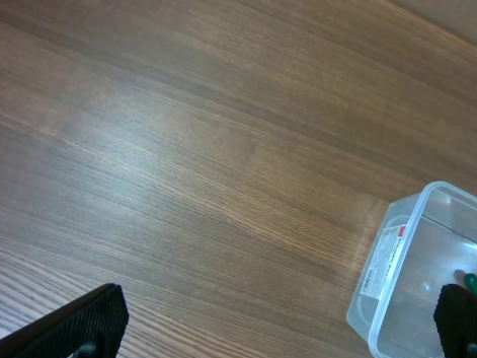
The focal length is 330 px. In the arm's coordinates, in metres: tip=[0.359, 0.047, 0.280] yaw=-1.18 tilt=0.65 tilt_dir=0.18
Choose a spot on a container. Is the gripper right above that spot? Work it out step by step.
Container: at (449, 236)
Where the gripper would land: (244, 258)
Offset right in the picture ≈ 0.265 m
Offset up in the picture ≈ 0.027 m
Picture right, in the arm's axes = (cos(yaw), sin(yaw)) = (cos(-1.18), sin(-1.18)) = (0.381, -0.925)
Picture up, in the arm's axes = (-sin(yaw), cos(yaw)) = (0.925, 0.381)
Move = offset right × picture right + offset up × picture up = 0.265 × (0.381, -0.925) + 0.027 × (0.925, 0.381) = (0.126, -0.235) m
New position = tip + move = (0.359, 0.047) + (0.126, -0.235) = (0.485, -0.188) m
Length of the move = √(0.126² + (-0.235)²) = 0.267 m
Lined up (within 0.02 m)? 0.267 ≥ 0.02, so no
